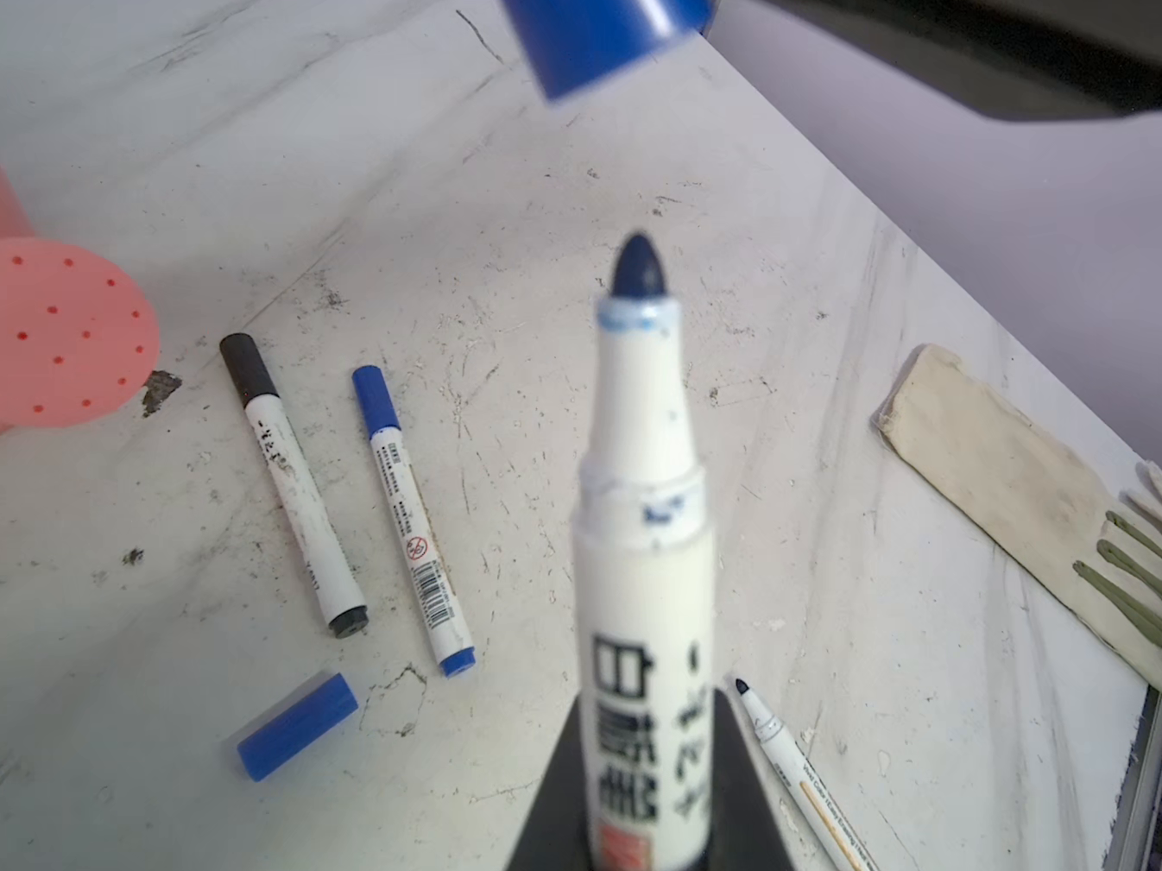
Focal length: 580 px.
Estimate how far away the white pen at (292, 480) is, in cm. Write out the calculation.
Actual size ≈ 13.8 cm
Edges: (234, 334), (354, 632)
Size in pixels = √((354 - 234)² + (632 - 334)²) = 321 px
Depth = focal length × actual size / size in pixels = 580 × 13.8 / 321 = 24.9 cm
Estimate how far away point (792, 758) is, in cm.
24.9
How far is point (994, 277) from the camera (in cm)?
58.1
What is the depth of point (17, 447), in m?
0.220
